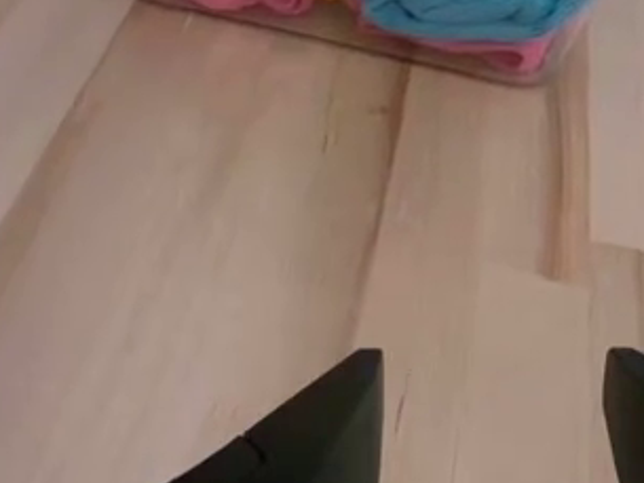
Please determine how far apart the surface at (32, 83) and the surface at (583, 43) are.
about 27.5 centimeters
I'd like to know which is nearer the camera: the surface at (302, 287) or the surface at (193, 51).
the surface at (302, 287)
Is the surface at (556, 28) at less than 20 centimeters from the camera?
no
